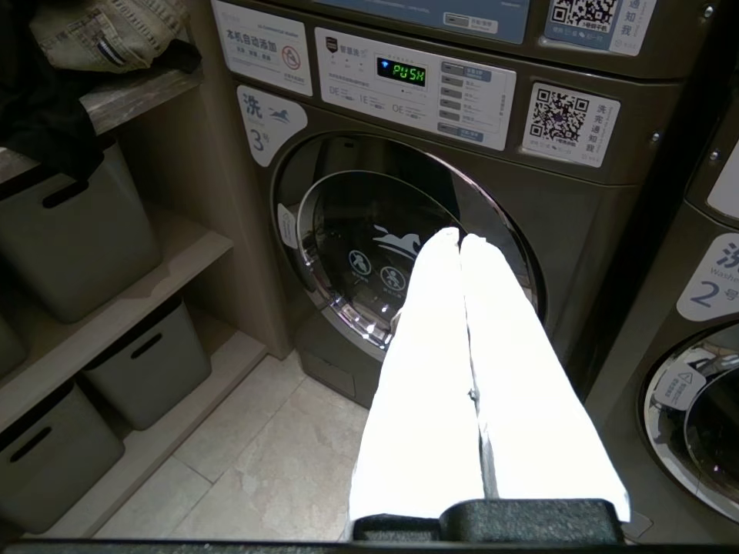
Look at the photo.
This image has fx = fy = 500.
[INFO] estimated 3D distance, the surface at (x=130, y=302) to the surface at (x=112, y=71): 47.6 centimetres
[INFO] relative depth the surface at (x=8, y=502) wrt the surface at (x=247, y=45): 30.9 centimetres
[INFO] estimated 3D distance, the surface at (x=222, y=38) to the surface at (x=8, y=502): 100.0 centimetres
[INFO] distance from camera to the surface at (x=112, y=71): 79.0 centimetres
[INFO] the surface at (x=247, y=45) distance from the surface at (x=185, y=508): 103.6 centimetres
